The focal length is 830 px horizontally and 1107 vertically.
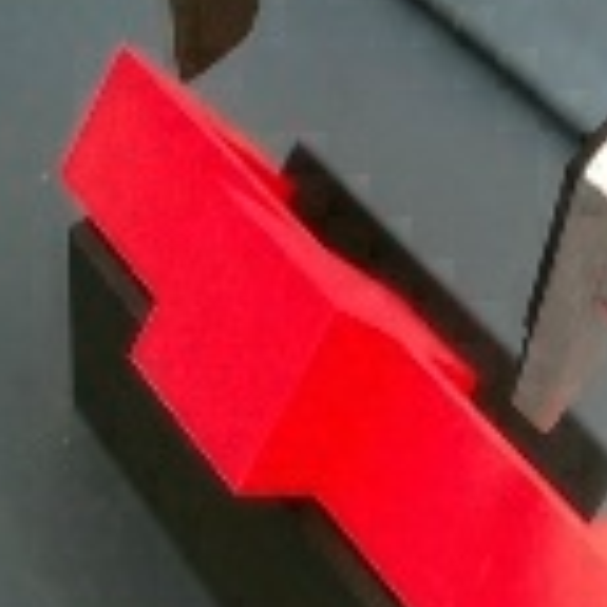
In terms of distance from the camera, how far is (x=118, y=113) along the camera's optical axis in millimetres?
205

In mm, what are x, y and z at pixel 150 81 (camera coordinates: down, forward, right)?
(-40, 201, -37)

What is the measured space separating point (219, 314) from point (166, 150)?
0.061 meters

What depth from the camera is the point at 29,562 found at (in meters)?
0.206

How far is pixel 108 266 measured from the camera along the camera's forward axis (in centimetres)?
19.9

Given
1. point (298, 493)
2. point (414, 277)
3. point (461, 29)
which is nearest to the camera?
point (298, 493)

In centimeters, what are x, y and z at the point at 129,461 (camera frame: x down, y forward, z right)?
(3.2, 22.0, -4.6)

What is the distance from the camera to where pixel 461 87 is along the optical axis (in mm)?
373

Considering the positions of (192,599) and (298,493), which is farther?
(192,599)

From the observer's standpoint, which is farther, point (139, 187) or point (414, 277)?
point (414, 277)

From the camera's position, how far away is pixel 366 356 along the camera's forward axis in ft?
0.511

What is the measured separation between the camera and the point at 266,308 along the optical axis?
14.3 cm

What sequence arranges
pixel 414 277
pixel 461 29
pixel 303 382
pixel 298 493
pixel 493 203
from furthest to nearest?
1. pixel 461 29
2. pixel 493 203
3. pixel 414 277
4. pixel 298 493
5. pixel 303 382

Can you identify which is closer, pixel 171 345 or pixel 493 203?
pixel 171 345

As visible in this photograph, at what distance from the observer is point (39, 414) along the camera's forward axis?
0.232 metres

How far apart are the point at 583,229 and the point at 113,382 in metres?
0.130

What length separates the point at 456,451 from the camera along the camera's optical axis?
6.29 inches

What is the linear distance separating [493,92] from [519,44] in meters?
0.020

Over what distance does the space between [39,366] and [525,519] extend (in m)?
0.148

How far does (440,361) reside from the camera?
0.207 m

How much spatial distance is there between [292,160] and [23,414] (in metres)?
0.098

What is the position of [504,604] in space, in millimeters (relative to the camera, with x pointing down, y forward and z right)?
(42, 153, 38)

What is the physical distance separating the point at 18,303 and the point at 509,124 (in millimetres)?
216
